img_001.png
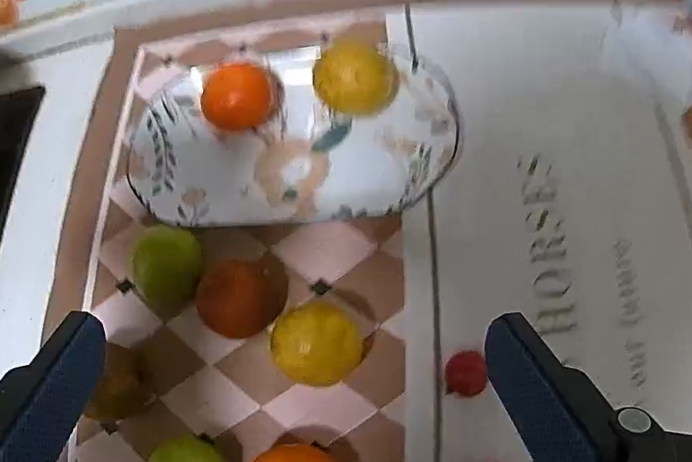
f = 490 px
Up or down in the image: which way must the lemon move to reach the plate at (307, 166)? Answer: Up.
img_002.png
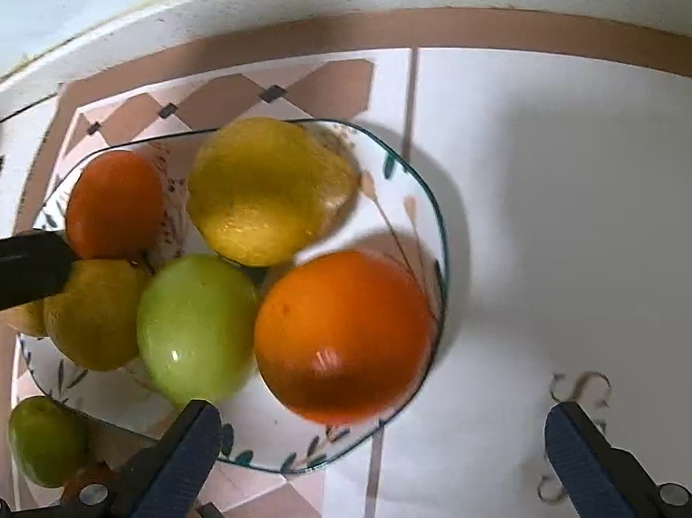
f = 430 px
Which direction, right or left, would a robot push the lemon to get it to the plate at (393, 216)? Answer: Right.
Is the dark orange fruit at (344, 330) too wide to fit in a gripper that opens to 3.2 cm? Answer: Yes.
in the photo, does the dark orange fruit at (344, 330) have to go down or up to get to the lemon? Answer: Up.
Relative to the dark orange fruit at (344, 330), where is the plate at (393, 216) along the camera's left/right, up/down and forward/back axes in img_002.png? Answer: Right: 1.6 cm, then up: 4.3 cm, then forward: 5.2 cm.
